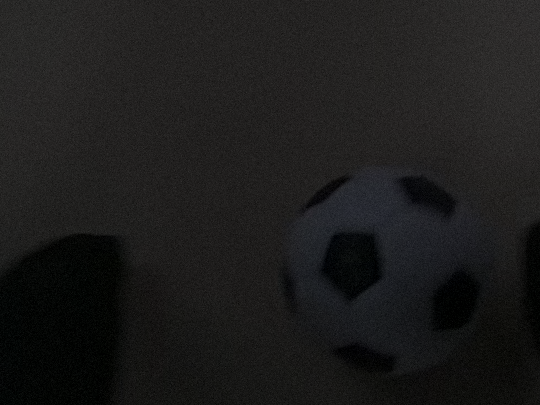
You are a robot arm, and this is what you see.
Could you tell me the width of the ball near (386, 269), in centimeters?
2.3 centimetres

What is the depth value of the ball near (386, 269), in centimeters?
9.3 centimetres

